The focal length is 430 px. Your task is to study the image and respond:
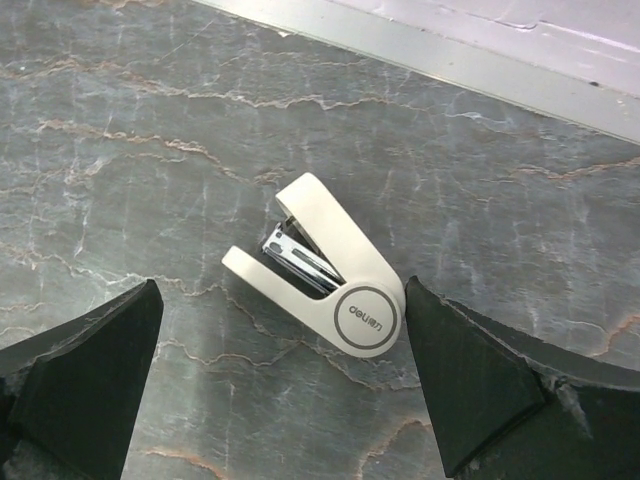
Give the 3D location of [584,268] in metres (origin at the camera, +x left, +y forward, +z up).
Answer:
(-0.104, 0.178, -0.011)

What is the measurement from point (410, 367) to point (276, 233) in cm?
7.4

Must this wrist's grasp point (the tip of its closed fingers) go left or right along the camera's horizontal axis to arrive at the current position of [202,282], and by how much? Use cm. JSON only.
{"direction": "left", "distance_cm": 3.4}

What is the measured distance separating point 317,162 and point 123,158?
83mm

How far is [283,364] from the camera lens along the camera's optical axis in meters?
0.17

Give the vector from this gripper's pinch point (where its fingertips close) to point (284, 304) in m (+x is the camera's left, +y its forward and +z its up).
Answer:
(-0.001, 0.003, -0.006)

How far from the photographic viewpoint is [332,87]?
0.18 metres

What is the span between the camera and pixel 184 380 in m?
0.17

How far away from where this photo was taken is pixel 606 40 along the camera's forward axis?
0.592ft

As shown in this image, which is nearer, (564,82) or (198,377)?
(198,377)

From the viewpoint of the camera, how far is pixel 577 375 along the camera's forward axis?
73mm

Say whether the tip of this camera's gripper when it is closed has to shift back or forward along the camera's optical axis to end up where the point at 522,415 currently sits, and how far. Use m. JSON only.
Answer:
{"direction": "back", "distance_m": 0.070}

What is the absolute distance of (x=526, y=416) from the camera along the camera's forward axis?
3.04 inches

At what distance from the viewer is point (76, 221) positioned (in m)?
0.17

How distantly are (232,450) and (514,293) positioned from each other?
0.13 m

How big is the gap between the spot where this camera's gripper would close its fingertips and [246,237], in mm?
36

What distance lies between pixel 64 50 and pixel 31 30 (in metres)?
0.02

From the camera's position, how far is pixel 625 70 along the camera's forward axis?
0.19 m

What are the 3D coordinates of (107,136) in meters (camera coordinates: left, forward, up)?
(0.092, 0.180, 0.045)

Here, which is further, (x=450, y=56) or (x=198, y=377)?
(x=450, y=56)

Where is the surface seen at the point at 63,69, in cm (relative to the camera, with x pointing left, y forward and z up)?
(11.5, 18.3, 7.6)

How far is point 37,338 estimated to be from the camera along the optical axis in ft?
0.29

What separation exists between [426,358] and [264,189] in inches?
3.64

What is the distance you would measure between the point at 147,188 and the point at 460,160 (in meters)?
0.13
